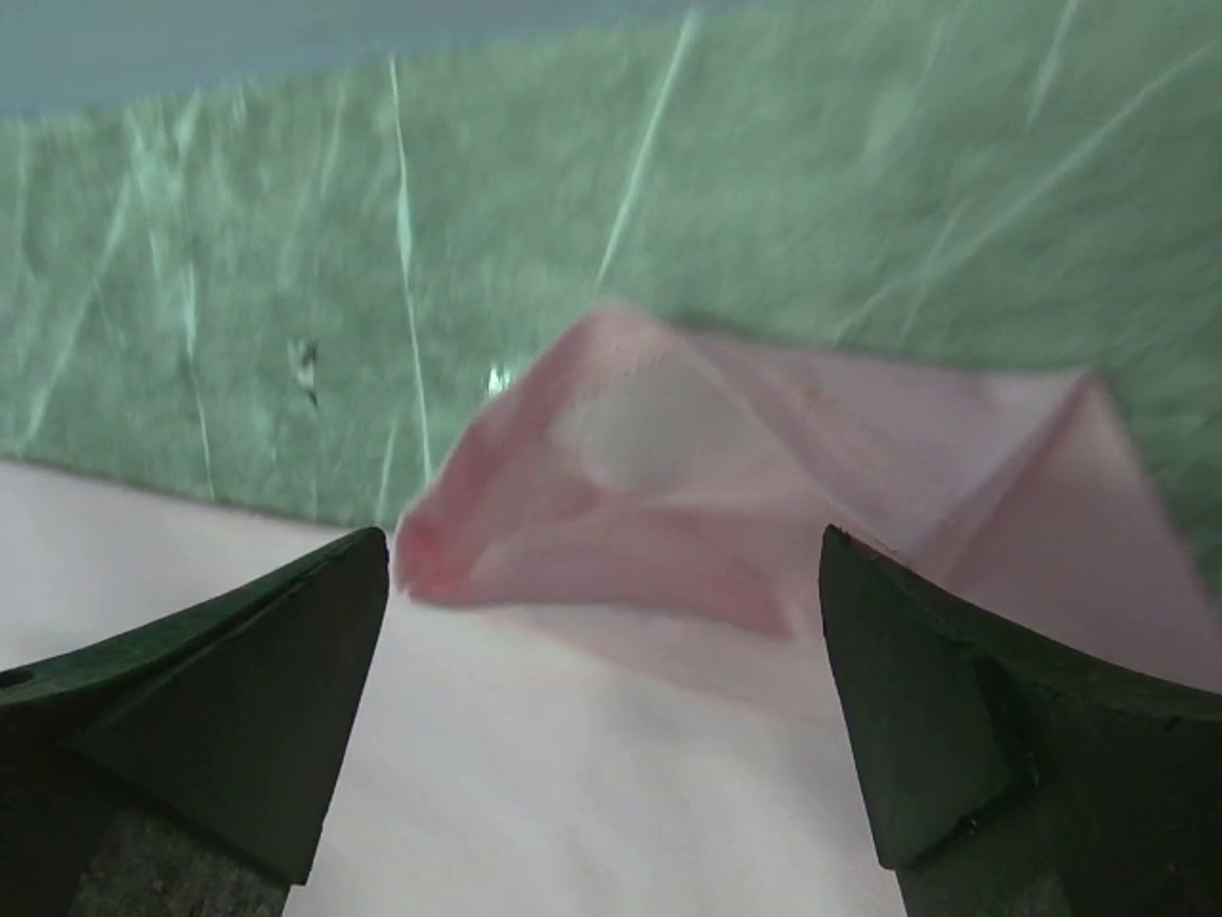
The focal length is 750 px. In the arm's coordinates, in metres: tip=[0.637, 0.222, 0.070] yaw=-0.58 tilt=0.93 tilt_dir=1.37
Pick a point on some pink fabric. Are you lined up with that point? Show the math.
Pink fabric: pixel (663, 472)
Where the gripper would land, going straight down: (678, 524)
Error right in the picture ≈ -0.004 m
Error up in the picture ≈ 0.013 m
Picture right, in the arm's axes = (cos(yaw), sin(yaw)) = (cos(-0.58), sin(-0.58)) = (0.836, -0.548)
Picture up, in the arm's axes = (-sin(yaw), cos(yaw)) = (0.548, 0.836)
Move = error right × picture right + error up × picture up = -0.004 × (0.836, -0.548) + 0.013 × (0.548, 0.836) = (0.004, 0.013) m
New position = tip + move = (0.637, 0.222) + (0.004, 0.013) = (0.641, 0.235) m
Length of the move = √(0.004² + 0.013²) = 0.014 m
Lined up (within 0.02 m)? 0.014 < 0.02, so yes
